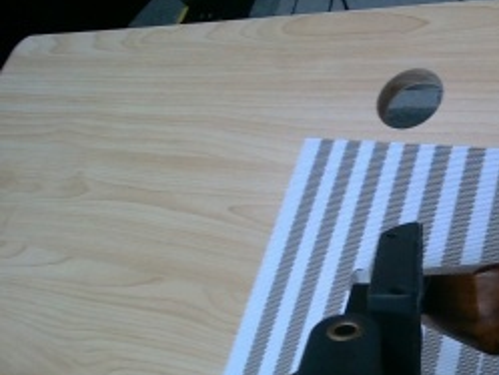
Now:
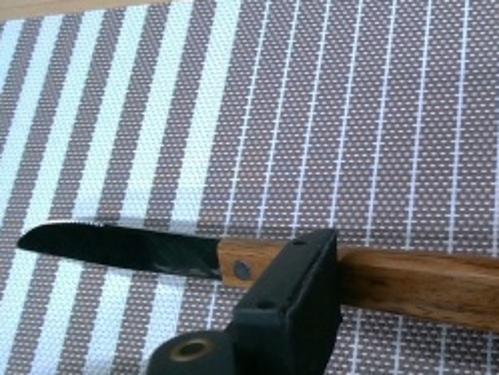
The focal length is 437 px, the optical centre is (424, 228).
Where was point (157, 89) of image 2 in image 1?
[443, 203]
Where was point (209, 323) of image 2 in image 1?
[481, 359]
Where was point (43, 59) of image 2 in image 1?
[361, 168]
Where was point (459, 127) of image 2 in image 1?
out of view
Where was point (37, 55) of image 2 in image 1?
[357, 165]
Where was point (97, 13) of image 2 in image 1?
[399, 144]
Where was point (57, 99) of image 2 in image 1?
[372, 197]
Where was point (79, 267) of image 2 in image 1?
hidden
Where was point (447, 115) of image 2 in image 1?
out of view
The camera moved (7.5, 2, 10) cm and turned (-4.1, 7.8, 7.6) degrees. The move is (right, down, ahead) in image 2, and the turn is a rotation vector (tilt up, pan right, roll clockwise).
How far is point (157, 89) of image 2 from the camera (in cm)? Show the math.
In image 1: (443, 203)
Lens distortion: small
Corrected for the turn = (443, 203) rotated by (4.1, -7.8, -7.6) degrees = (378, 173)
Parallax in x = 378 - 157 = 221 px
Pixels from centre = 378 - 424 = -46 px
Depth = (focal length × move right - pixels from centre × move ahead) / parallax = (437 × 7.5 - (-46) × 10) / 221 = (3277.5 - (-460)) / 221 = 3737.5 / 221 = 16.9 cm
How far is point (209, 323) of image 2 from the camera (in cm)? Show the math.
In image 1: (481, 359)
Lens distortion: small
Corrected for the turn = (481, 359) rotated by (4.1, -7.8, -7.6) degrees = (435, 320)
Parallax in x = 435 - 209 = 226 px
Pixels from centre = 435 - 424 = 11 px
Depth = (focal length × move right - pixels from centre × move ahead) / parallax = (437 × 7.5 - 11 × 10) / 226 = (3277.5 - 110) / 226 = 3167.5 / 226 = 14.0 cm
